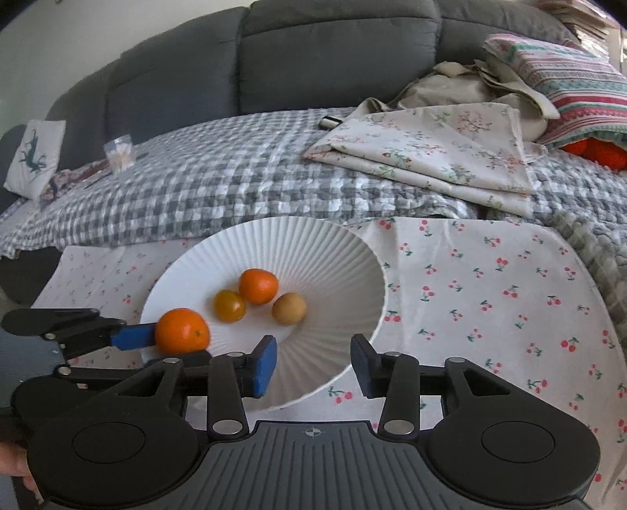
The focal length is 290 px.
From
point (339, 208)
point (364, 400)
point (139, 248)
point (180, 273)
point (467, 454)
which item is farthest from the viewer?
point (139, 248)

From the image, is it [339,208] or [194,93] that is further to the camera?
[194,93]

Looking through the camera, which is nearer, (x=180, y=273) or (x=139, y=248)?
(x=180, y=273)

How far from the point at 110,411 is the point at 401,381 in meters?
0.08

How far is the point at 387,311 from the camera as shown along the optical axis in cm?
24.6

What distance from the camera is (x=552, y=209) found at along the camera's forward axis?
0.906 feet

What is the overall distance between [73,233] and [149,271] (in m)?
0.27

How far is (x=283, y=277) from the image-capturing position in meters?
0.28

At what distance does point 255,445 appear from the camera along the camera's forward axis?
0.05 m

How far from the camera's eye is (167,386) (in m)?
0.07

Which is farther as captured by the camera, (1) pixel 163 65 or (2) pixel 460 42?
(1) pixel 163 65

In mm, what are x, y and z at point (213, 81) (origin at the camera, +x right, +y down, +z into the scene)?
(-307, -577, 716)

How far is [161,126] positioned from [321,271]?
0.87 meters

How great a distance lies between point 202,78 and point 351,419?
955mm

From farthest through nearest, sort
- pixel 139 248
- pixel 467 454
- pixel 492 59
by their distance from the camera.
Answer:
pixel 492 59 > pixel 139 248 > pixel 467 454

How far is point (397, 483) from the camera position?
0.04m

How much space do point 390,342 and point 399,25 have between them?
784 mm

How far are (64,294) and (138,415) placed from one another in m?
0.46

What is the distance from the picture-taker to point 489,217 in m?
0.30

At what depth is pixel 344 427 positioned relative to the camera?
5.8 cm

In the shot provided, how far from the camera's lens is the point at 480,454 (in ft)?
0.14

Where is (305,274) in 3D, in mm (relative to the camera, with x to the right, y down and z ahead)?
(-8, 3, 272)

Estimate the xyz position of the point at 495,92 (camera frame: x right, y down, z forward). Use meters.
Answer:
(0.345, -0.339, 0.399)
